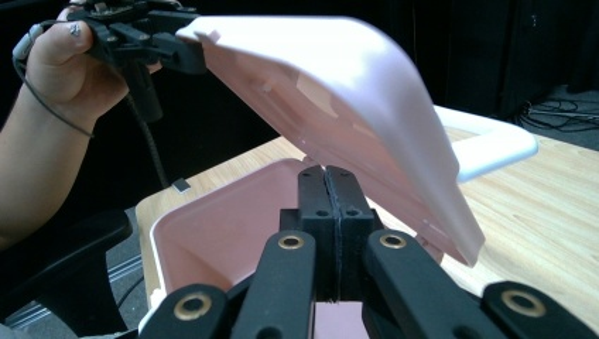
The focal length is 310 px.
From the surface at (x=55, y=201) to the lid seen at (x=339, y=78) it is forty-five centimetres.
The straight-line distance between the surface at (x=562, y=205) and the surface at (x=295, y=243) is forty-two centimetres.
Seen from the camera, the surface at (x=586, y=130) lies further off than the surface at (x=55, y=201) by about one hundred eight centimetres.
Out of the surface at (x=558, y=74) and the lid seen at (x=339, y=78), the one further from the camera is the surface at (x=558, y=74).
